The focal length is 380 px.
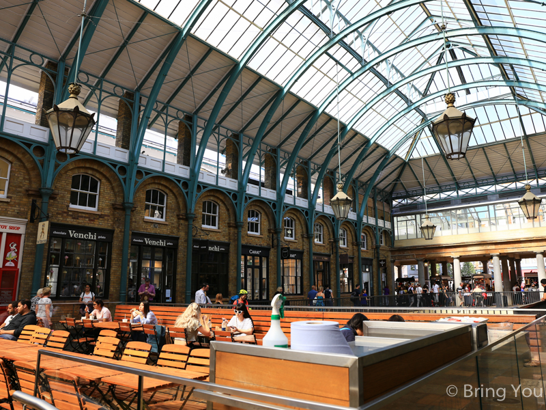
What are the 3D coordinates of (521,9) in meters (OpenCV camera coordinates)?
(10.10, -7.94, 15.10)

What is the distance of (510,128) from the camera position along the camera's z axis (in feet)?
91.6

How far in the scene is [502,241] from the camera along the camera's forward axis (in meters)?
30.1

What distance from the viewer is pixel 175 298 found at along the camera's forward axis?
1655 centimetres

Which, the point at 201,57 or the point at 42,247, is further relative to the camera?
the point at 201,57

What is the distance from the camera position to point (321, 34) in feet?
61.1

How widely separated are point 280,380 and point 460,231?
113 ft

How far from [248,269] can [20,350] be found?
15.1 m

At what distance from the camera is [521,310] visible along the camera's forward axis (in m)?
6.17

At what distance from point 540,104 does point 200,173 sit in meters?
19.4

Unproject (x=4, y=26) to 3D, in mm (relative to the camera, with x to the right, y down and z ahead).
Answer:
(-9024, -5983, 13150)

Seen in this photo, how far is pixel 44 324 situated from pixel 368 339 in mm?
9749

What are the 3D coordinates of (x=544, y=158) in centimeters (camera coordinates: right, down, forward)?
(2077, -353, 2840)

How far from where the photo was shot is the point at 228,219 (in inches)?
766

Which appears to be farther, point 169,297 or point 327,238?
point 327,238

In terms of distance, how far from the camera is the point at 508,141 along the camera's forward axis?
28.5 meters

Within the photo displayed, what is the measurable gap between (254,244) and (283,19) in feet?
36.0

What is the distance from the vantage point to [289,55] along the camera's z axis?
18.9 metres

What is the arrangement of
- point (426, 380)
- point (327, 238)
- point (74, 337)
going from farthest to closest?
point (327, 238)
point (74, 337)
point (426, 380)

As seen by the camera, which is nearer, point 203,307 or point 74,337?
point 74,337

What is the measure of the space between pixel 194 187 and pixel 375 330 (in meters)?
14.6

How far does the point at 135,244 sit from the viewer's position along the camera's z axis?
15.8m

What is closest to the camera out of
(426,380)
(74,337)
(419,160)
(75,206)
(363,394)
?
(363,394)
